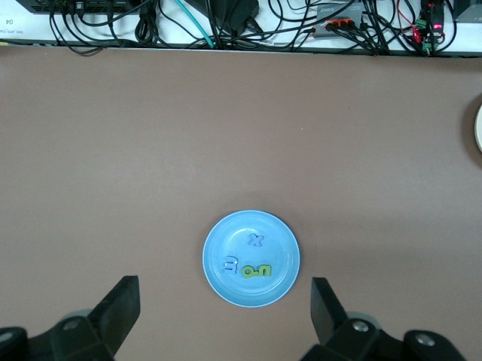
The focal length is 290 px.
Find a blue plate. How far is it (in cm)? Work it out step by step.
Pixel: (274, 226)
Endpoints: (202, 259), (300, 259)
Apparent size = 300 - 202 = 98 px
Actual size: about 20.1 cm
Distance = focal length * actual size / apparent size = 290 * 20.1 / 98 = 59.5 cm
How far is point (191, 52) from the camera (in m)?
0.651
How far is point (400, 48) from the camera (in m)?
0.640
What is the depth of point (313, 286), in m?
0.144
